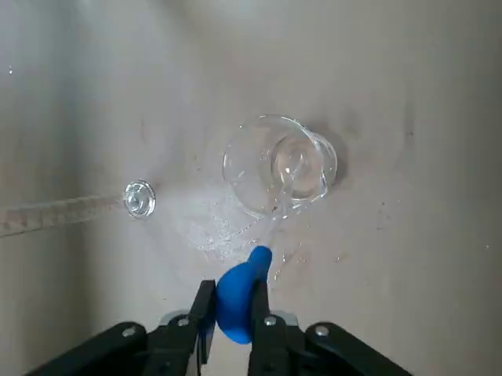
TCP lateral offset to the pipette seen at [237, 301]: Right: 0.2 cm
